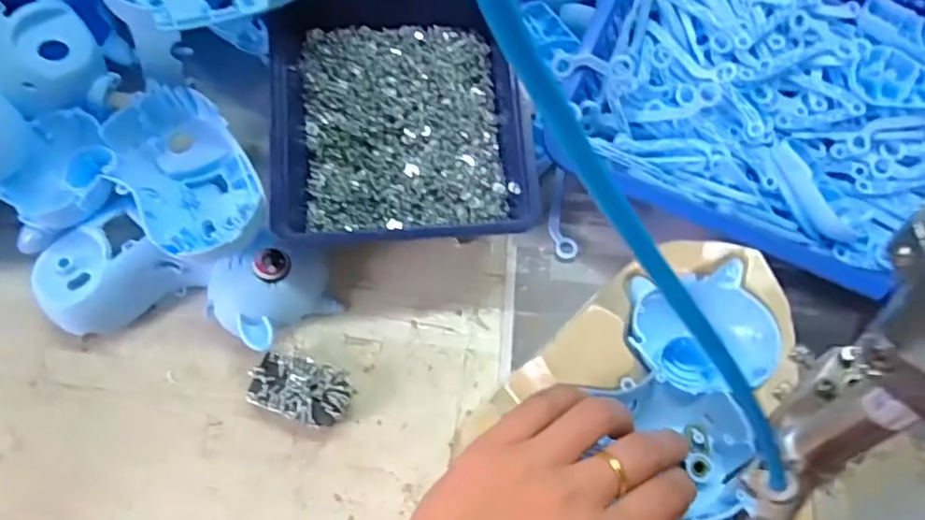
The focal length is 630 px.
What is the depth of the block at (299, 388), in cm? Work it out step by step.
Edge pixels: (250, 370), (349, 407)
Real size: about 5.7 cm
Size in pixels = sqrt((349 - 250)^2 + (407 - 370)^2) = 106 px
Depth = focal length * real size / size in pixels = 630 * 5.7 / 106 = 33.9 cm
